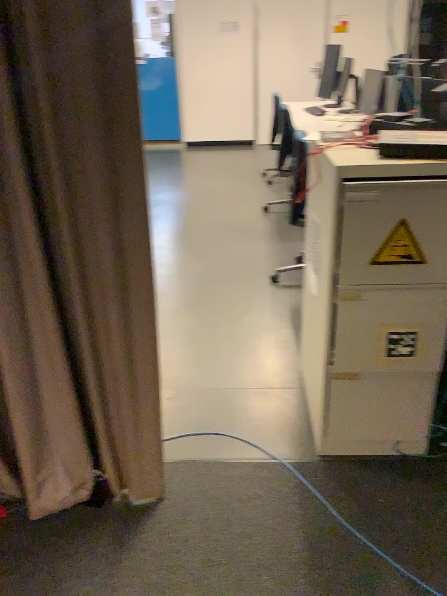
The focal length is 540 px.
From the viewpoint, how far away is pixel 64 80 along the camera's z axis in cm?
133

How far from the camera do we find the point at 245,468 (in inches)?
80.2

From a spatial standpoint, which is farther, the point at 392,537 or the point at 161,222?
the point at 161,222

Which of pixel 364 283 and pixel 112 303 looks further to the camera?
pixel 364 283

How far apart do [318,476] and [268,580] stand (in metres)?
0.47

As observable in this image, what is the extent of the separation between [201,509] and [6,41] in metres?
1.53

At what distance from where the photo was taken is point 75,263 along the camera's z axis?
1.54 m

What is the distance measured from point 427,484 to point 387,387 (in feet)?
1.23

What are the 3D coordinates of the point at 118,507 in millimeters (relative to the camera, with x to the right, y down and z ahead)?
(-363, 719, 1878)

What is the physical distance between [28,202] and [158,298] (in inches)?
76.7

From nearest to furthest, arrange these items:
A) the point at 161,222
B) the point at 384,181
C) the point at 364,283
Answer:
the point at 384,181, the point at 364,283, the point at 161,222

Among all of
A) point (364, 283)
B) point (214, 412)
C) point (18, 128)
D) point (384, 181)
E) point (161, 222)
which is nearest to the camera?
point (18, 128)

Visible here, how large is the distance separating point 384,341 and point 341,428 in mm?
421

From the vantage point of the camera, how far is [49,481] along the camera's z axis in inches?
70.7

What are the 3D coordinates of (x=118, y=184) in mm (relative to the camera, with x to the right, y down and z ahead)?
(-283, -305, 1441)

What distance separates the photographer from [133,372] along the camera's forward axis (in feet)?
5.59

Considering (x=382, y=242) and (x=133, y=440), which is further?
(x=133, y=440)

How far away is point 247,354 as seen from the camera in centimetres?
277

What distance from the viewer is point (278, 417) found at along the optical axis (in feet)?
7.56

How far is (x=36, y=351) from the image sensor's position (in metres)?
1.64

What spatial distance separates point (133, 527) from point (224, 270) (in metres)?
2.21

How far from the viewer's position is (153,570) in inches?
65.4

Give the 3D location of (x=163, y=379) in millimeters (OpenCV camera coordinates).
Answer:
(-284, 388, 2575)
